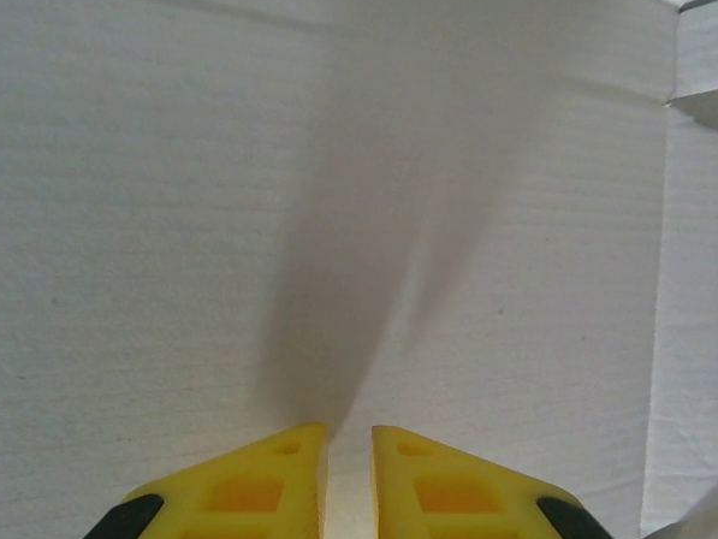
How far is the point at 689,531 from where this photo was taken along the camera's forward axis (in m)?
0.15

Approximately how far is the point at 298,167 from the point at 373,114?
2.1cm

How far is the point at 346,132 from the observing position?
0.328 feet

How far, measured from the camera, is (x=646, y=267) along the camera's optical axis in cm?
13.8

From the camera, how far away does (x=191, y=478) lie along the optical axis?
68mm

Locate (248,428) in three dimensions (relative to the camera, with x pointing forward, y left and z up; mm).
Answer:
(95, 22, -32)

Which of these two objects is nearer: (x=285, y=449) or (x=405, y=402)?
(x=285, y=449)

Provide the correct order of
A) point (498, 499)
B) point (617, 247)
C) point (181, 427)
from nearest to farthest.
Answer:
point (498, 499) < point (181, 427) < point (617, 247)

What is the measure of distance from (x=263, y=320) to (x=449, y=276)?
4.4cm

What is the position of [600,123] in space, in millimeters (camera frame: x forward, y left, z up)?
(128, -65, 39)

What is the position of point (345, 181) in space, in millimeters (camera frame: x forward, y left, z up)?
(101, 3, 19)

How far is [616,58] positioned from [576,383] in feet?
0.29

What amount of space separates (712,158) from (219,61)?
0.483 feet

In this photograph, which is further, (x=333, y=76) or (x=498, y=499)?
(x=333, y=76)

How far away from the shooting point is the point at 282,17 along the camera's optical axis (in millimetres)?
93

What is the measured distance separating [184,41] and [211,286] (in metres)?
0.05

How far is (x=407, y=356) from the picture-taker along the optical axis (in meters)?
0.11

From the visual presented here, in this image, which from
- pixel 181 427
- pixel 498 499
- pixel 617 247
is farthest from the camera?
pixel 617 247

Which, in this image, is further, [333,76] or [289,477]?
[333,76]

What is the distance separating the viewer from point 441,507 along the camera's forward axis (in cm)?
7.3

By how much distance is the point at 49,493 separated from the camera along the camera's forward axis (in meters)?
0.08

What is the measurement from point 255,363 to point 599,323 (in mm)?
95

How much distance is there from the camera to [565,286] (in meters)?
0.13
